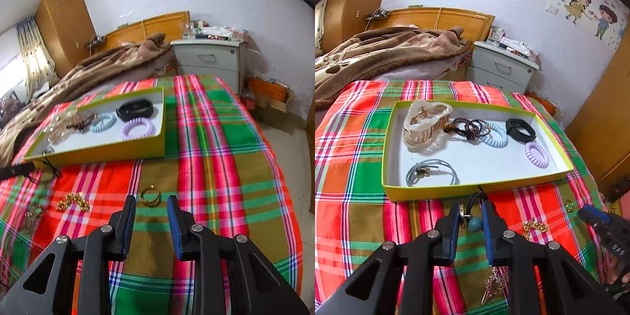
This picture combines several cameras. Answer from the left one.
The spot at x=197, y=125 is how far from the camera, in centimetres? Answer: 20.8 cm.
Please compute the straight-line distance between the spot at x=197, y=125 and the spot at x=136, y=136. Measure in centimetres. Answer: 9.0 cm.
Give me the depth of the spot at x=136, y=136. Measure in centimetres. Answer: 20.6 cm.
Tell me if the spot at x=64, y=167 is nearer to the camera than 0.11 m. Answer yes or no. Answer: No.
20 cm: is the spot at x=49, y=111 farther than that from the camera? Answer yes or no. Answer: Yes.
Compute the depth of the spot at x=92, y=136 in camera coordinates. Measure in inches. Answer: 9.7 in.
